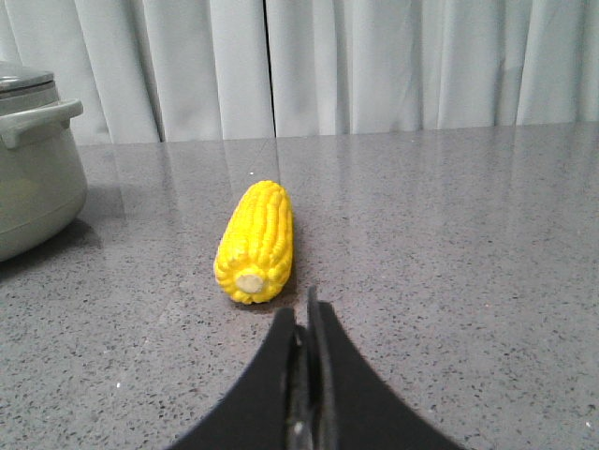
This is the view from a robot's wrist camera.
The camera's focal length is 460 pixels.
In this image, is the corn near (x=255, y=255) less than 31 cm from the tips of the fingers?
Options: Yes | No
Yes
The pot near (x=42, y=177) sideways from the fingers: how far?
Options: left 21 cm | right 21 cm
left 21 cm
What's the forward offset of the pot near (x=42, y=177) from the fingertips along the tool axis?
Options: 52 cm | 27 cm
27 cm
